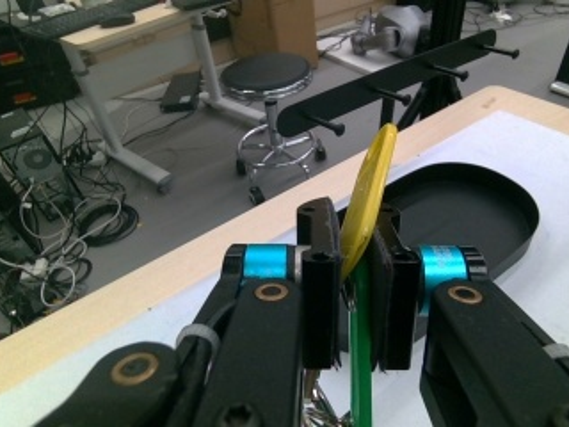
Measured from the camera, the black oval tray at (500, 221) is 1.4 ft away.
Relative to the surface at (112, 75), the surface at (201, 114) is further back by 1.5 ft.
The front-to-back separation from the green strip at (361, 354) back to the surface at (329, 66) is 7.6 ft.
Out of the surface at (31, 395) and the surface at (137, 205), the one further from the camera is the surface at (137, 205).
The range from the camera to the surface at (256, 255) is 0.3 ft.
